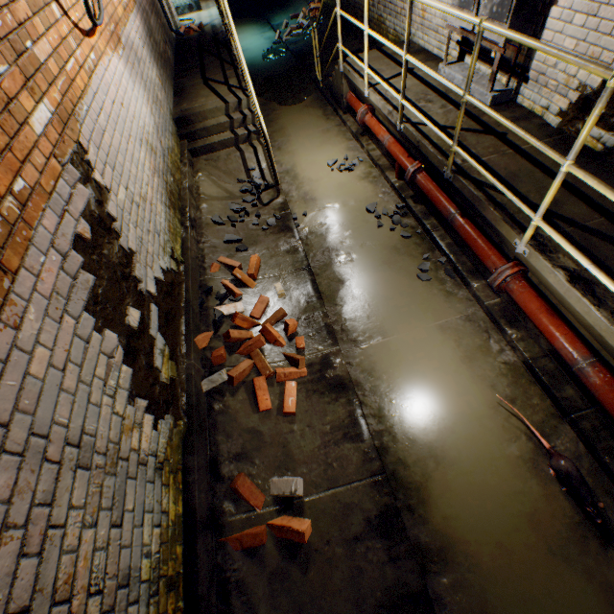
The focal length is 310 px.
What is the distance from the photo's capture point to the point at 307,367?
10.5 feet

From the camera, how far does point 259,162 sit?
5.36 meters

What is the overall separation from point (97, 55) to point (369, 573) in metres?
5.01

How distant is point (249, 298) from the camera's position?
3.73 m

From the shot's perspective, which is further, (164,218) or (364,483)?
(164,218)

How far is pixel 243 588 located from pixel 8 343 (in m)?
2.07

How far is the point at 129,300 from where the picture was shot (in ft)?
7.35

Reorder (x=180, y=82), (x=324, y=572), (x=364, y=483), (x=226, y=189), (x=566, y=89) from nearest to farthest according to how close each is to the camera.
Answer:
(x=324, y=572) < (x=364, y=483) < (x=566, y=89) < (x=226, y=189) < (x=180, y=82)

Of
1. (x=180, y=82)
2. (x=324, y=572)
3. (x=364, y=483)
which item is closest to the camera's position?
(x=324, y=572)

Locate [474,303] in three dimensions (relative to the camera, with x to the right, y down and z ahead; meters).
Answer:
(1.91, -0.04, 3.50)

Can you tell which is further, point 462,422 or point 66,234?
point 462,422

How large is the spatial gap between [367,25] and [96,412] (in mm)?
5483

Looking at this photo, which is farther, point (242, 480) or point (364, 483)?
point (364, 483)

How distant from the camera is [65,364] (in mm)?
1497

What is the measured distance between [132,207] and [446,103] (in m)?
4.22

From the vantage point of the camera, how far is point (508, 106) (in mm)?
3920

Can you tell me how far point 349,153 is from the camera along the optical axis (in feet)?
18.6

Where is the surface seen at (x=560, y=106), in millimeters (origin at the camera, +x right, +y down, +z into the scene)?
(2794, -2203, 3381)

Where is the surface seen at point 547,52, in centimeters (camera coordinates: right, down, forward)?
(153, -162, 195)

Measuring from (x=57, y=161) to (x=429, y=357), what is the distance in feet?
11.2

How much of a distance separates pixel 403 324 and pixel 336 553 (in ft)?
7.24

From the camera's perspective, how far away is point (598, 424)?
253cm

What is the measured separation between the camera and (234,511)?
231 centimetres
